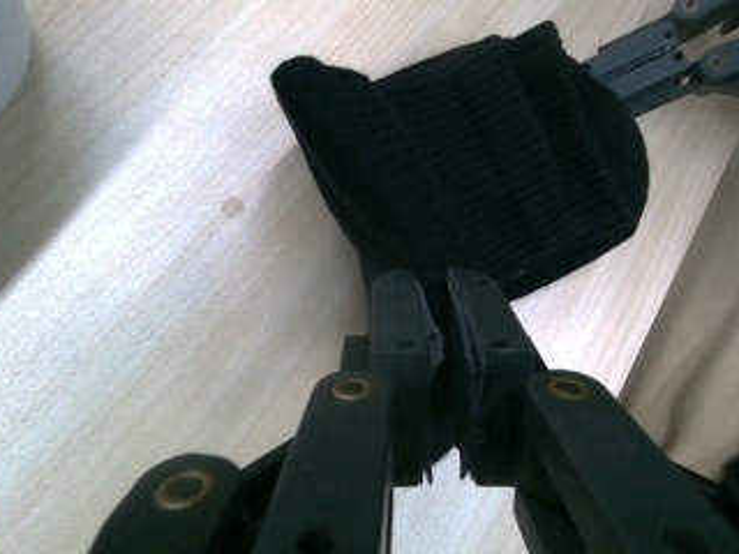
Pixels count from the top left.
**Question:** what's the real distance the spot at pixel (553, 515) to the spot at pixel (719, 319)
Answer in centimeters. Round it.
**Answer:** 30 cm

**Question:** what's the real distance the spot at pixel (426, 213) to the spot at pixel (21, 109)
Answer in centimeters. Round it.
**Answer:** 11 cm

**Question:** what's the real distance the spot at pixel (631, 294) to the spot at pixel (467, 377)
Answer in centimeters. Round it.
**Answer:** 14 cm

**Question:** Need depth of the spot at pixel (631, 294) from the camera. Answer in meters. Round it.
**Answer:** 0.19 m

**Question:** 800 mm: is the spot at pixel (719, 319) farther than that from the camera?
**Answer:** no

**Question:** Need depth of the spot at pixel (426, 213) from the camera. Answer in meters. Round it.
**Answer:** 0.12 m

